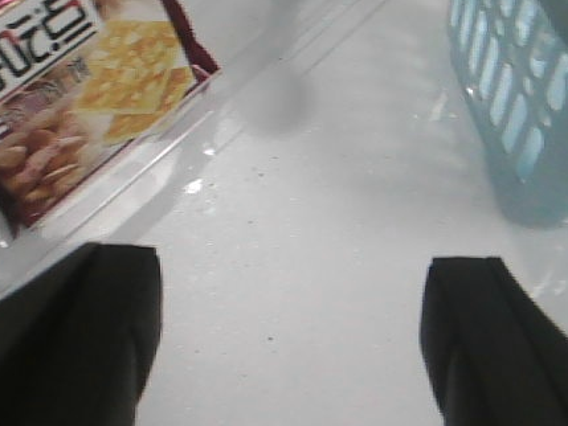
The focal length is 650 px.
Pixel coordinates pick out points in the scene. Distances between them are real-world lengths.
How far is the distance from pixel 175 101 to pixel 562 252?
0.788 feet

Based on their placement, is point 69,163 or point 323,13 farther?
point 323,13

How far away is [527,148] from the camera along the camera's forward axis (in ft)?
1.09

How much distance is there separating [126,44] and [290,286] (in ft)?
0.52

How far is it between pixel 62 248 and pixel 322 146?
0.16 meters

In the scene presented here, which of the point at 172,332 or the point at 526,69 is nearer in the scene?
the point at 526,69

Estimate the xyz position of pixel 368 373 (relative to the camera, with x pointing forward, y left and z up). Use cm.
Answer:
(34.3, -4.4, -8.2)

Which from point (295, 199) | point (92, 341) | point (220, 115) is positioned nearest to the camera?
point (92, 341)

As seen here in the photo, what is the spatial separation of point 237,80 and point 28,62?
14.9cm

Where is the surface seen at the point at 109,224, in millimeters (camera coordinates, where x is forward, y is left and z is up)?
(384, 101, -6)

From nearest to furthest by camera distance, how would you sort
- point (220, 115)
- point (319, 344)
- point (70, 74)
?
point (70, 74) < point (319, 344) < point (220, 115)

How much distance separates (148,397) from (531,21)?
259 millimetres

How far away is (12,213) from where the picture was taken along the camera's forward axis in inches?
13.88

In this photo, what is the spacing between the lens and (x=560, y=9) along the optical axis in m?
0.21

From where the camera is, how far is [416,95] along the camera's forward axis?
41.5 centimetres

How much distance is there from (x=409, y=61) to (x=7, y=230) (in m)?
0.27

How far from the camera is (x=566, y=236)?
0.37 m

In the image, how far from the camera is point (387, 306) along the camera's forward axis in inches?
14.06

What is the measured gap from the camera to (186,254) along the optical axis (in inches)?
14.75

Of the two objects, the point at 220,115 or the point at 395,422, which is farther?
the point at 220,115

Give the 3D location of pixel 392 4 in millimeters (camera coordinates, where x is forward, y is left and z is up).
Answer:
(449, -77, 148)

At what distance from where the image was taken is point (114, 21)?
33.2 cm

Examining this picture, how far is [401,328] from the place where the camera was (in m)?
0.35
